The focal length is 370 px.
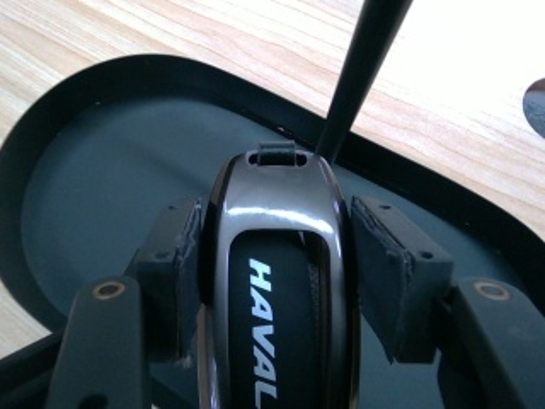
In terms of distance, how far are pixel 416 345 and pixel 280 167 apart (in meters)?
0.055

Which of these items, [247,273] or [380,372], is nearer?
[247,273]

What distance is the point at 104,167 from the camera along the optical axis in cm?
21.1

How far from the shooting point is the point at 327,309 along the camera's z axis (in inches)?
3.35

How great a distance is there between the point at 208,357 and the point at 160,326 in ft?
0.060

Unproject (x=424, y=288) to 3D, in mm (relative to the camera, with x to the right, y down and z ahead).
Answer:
(28, 16, 71)

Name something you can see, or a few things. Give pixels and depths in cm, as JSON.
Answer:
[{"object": "glossy HAVAL key fob", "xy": [276, 256], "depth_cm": 8.8}]

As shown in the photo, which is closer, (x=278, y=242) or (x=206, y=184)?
(x=278, y=242)

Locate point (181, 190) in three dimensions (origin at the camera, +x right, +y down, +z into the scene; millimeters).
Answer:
(-52, -8, 208)

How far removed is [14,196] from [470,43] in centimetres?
29.2

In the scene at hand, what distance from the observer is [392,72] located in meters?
0.239

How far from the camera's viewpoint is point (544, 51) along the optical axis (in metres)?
0.247

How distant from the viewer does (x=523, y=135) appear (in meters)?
0.228

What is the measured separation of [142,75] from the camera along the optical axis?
0.215 m

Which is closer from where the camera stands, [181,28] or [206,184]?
[206,184]

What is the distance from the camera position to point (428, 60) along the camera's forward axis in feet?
0.794

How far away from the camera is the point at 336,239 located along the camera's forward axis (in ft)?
0.292

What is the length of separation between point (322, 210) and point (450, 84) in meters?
0.190
